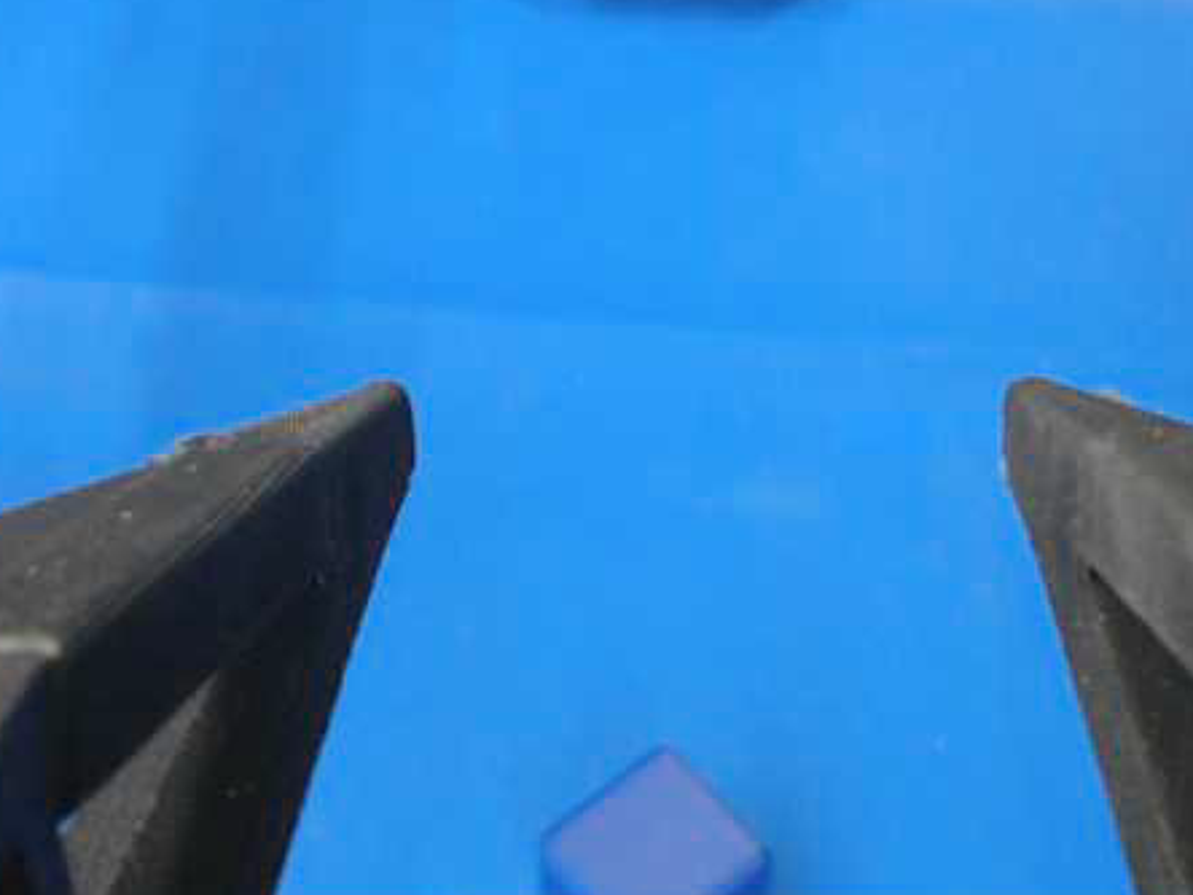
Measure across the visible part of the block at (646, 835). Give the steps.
Real size ≈ 4.8 cm
Opposite edges: (544, 835), (756, 835)
Size in the image = 756 − 544 = 212 px
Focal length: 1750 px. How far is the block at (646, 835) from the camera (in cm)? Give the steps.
Distance = focal length × real size / size in the image = 1750 × 4.8 / 212 = 39.6 cm
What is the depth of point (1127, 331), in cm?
56.8
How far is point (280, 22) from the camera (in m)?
0.64
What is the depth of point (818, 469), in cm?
52.4
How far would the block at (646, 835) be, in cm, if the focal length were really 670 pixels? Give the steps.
Distance = focal length × real size / size in the image = 670 × 4.8 / 212 = 15.2 cm
